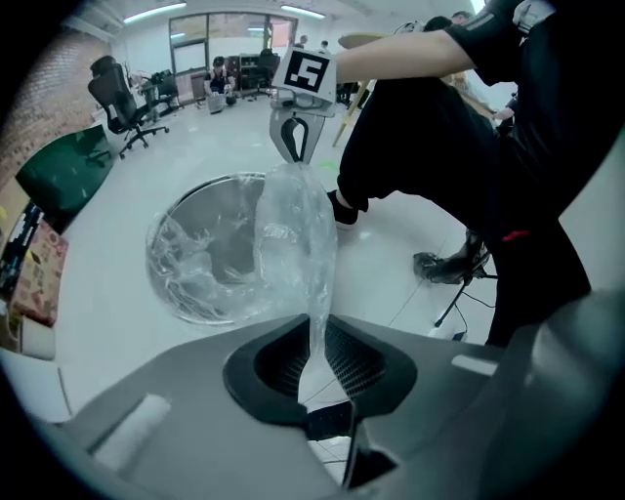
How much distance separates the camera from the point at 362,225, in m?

Roughly 0.638 m from the viewpoint.

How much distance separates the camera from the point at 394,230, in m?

Roughly 0.651 m from the viewpoint.

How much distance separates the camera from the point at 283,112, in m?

Roughly 0.190 m from the viewpoint.

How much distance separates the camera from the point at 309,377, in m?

Roughly 0.321 m from the viewpoint.

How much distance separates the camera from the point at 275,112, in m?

Roughly 0.191 m from the viewpoint.

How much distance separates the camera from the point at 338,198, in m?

Roughly 0.512 m from the viewpoint.

